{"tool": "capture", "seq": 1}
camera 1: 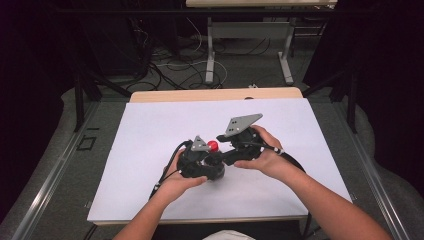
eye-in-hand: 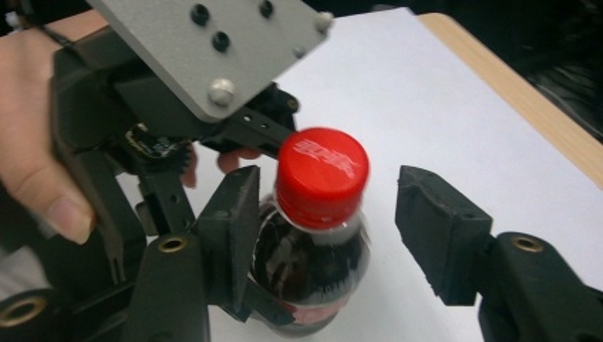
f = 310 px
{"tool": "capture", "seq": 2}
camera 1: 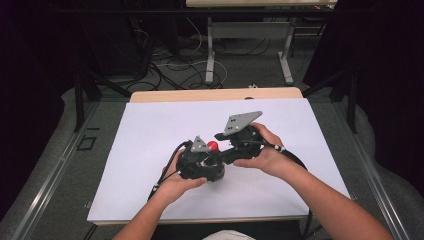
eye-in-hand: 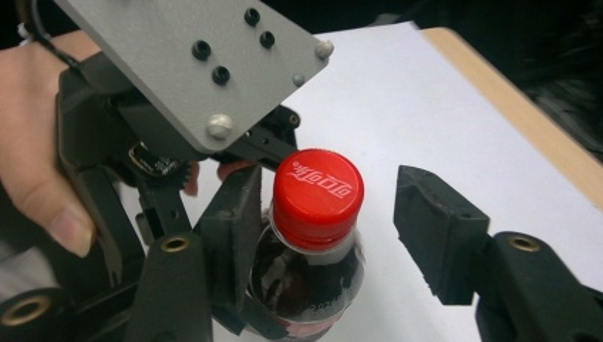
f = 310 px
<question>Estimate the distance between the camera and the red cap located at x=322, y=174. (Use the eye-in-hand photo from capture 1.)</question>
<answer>About 83 mm.</answer>
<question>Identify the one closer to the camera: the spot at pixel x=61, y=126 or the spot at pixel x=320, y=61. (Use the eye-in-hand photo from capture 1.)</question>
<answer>The spot at pixel x=61, y=126.</answer>
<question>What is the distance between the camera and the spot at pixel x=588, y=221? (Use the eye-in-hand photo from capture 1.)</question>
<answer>About 318 mm.</answer>
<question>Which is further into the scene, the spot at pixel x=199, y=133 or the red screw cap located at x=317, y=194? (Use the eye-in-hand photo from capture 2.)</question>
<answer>The red screw cap located at x=317, y=194.</answer>
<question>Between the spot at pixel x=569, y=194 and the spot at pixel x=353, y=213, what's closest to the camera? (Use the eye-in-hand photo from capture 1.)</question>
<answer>The spot at pixel x=353, y=213.</answer>
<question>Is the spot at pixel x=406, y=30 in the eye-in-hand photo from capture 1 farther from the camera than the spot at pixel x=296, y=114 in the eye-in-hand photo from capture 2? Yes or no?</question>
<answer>Yes.</answer>
